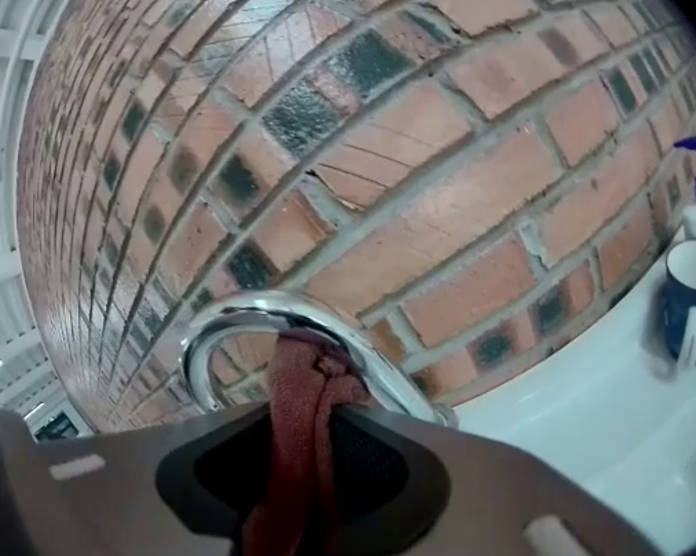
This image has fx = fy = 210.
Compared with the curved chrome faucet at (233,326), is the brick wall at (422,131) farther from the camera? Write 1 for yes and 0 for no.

1

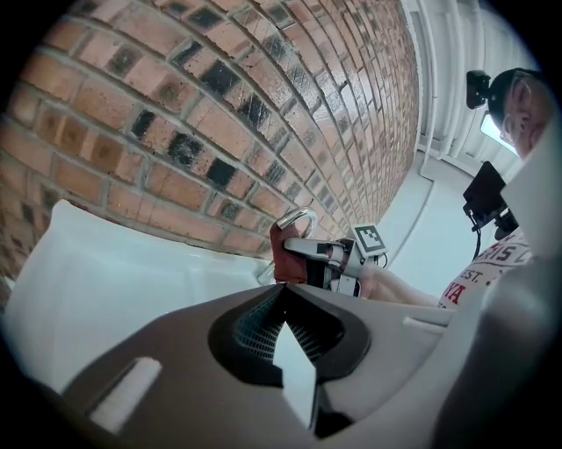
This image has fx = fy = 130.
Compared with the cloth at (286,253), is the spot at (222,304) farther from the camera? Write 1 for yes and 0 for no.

0

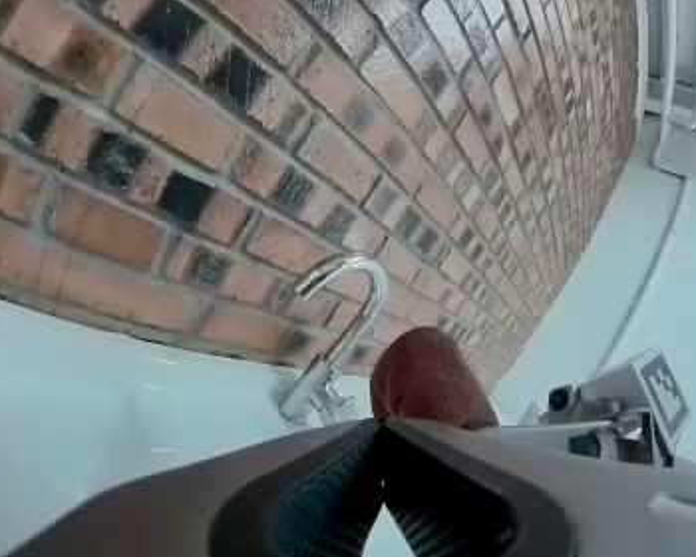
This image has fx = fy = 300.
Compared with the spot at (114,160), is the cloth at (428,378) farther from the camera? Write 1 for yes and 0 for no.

0

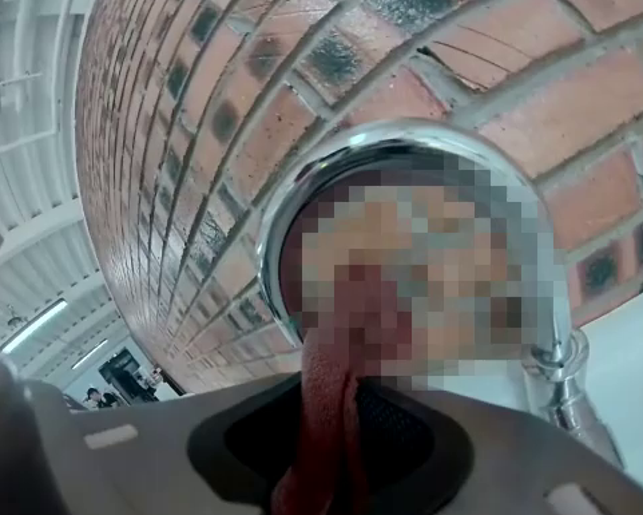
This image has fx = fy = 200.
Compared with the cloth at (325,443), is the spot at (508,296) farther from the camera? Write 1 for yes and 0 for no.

1

